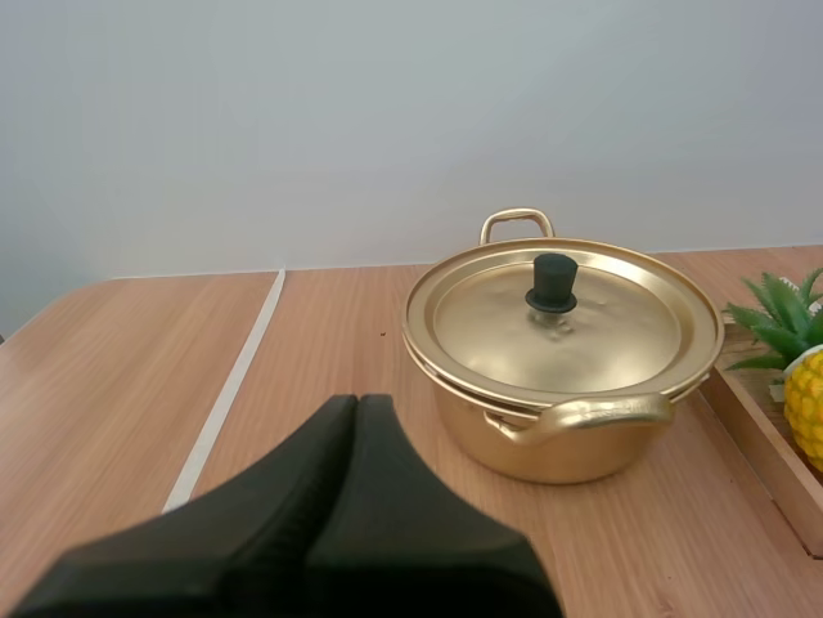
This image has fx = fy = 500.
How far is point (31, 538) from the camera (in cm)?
25.6
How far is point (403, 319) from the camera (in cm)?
28.6
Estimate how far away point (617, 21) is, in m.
0.382
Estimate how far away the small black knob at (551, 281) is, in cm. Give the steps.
Real size ~ 3.2 cm
Edges: (551, 254), (551, 312)
Size in pixels = 312 - 254 = 58 px
Depth = focal length * real size / size in pixels = 500 * 3.2 / 58 = 27.6 cm
